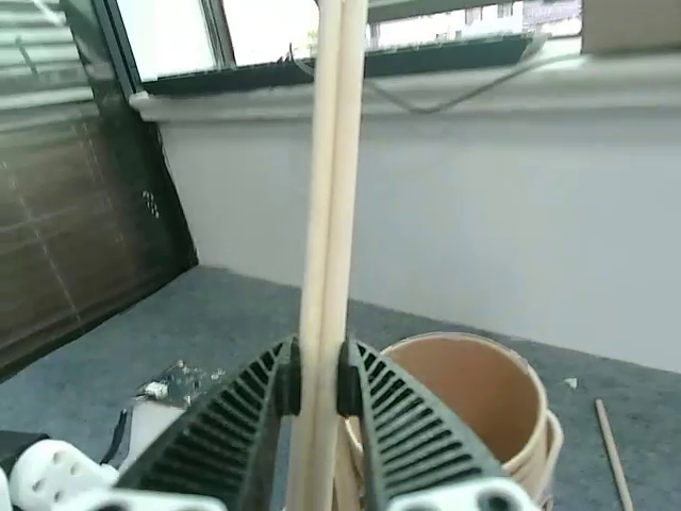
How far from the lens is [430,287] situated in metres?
0.515

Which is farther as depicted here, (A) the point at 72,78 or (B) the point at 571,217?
(A) the point at 72,78

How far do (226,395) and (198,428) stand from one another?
1.0 cm

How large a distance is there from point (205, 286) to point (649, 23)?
58.3 cm

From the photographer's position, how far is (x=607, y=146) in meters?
0.361

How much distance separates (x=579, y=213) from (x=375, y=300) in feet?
0.818

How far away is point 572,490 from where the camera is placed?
0.342m

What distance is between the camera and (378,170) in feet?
1.576

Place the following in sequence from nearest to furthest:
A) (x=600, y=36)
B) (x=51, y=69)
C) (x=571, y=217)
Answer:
(x=600, y=36), (x=571, y=217), (x=51, y=69)

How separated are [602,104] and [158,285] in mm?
600

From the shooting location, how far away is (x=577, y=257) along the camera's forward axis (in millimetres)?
415

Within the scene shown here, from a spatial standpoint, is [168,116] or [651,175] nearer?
[651,175]

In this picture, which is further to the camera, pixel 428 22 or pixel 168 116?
pixel 168 116

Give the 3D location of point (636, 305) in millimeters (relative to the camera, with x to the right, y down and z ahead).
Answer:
(241, 41, 408)

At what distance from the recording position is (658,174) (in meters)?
0.352

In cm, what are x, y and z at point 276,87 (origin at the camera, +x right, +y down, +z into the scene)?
(-7.6, -16.8, 47.9)

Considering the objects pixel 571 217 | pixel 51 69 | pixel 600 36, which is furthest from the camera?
pixel 51 69

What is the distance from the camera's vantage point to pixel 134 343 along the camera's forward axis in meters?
0.585

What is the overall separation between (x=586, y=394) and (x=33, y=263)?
614 mm

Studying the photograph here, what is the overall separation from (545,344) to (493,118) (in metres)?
0.233

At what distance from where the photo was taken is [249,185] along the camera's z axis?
23.06 inches

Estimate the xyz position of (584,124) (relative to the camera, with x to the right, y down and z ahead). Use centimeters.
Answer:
(17.4, -9.9, 36.1)

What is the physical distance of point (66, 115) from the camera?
1.911 feet
